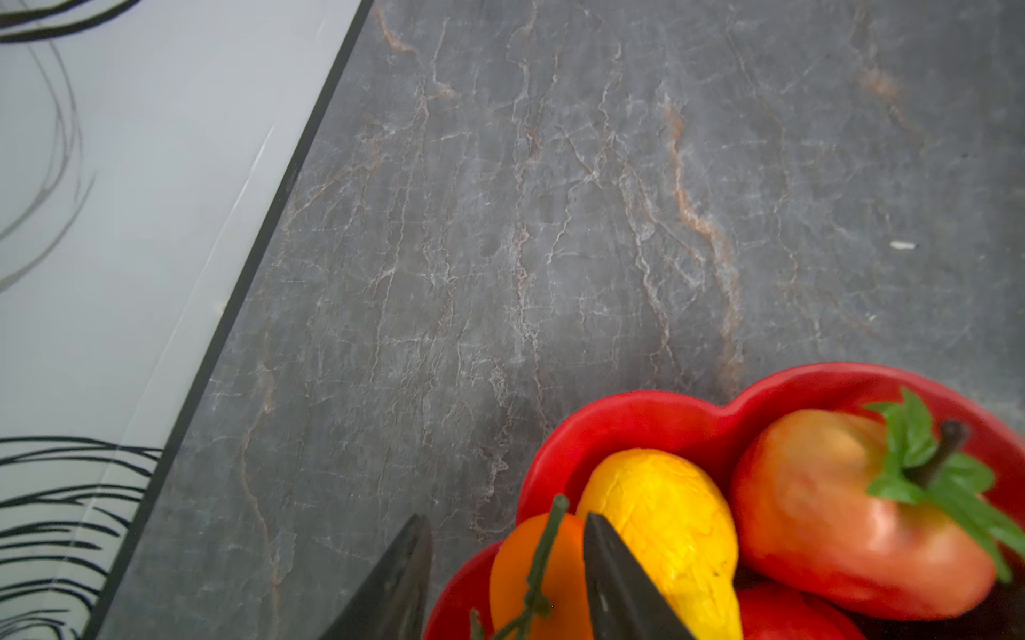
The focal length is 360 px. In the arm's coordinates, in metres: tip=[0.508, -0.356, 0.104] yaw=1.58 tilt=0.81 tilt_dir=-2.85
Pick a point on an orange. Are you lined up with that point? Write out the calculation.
Orange: at (564, 588)
Going straight down, the gripper lands at: (527, 515)
Offset right in the image ≈ 0.012 m
Offset up in the image ≈ -0.015 m
Image right, in the arm's axes = (cos(yaw), sin(yaw)) = (cos(1.58), sin(1.58)) = (-0.009, 1.000)
Image up, in the arm's axes = (-sin(yaw), cos(yaw)) = (-1.000, -0.009)
Move = offset right × image right + offset up × image up = 0.012 × (-0.009, 1.000) + (-0.015) × (-1.000, -0.009) = (0.015, 0.012) m
Target = tip + move = (0.508, -0.356) + (0.015, 0.012) = (0.523, -0.344) m
Distance to move = √(0.015² + 0.012²) = 0.019 m
Lined up (within 0.02 m)? 0.019 < 0.02, so yes
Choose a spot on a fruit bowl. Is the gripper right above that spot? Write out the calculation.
Fruit bowl: at (674, 423)
Going straight down, the gripper lands at: (527, 515)
Offset right in the image ≈ 0.051 m
Offset up in the image ≈ 0.028 m
Image right, in the arm's axes = (cos(yaw), sin(yaw)) = (cos(1.58), sin(1.58)) = (-0.009, 1.000)
Image up, in the arm's axes = (-sin(yaw), cos(yaw)) = (-1.000, -0.009)
Move = offset right × image right + offset up × image up = 0.051 × (-0.009, 1.000) + 0.028 × (-1.000, -0.009) = (-0.028, 0.051) m
Target = tip + move = (0.508, -0.356) + (-0.028, 0.051) = (0.480, -0.305) m
Distance to move = √((-0.028)² + 0.051²) = 0.058 m
Lined up (within 0.02 m)? 0.058 ≥ 0.02, so no
